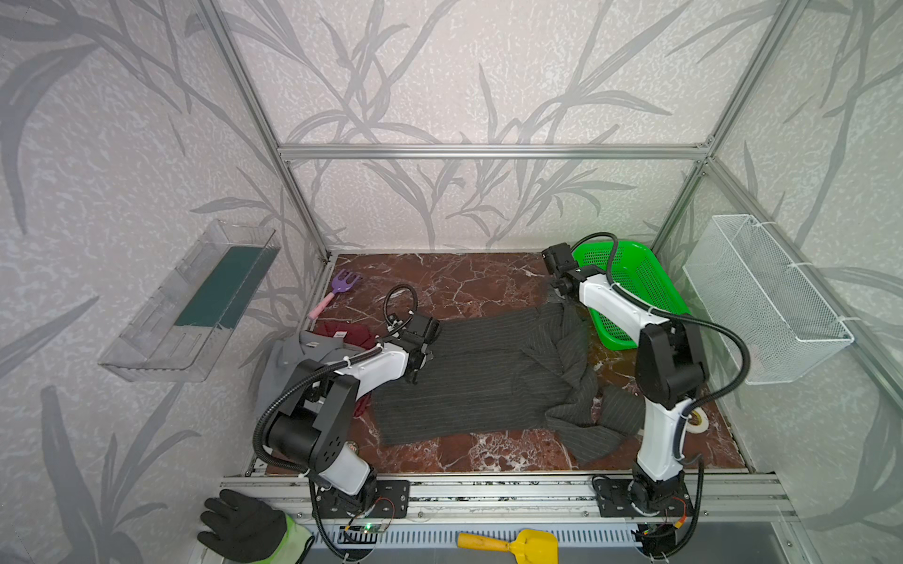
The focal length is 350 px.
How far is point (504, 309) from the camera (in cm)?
109.5
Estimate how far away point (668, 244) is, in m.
1.223
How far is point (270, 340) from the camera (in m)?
0.961
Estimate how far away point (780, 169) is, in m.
0.780
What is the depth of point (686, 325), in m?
0.533
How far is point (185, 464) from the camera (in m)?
0.690
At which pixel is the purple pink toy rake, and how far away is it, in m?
(341, 284), 1.147 m
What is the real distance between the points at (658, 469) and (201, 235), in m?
1.010
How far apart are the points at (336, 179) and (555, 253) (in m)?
0.716
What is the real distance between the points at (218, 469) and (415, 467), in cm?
44.0
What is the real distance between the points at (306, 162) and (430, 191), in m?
0.368
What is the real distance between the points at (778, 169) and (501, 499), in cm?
97.1
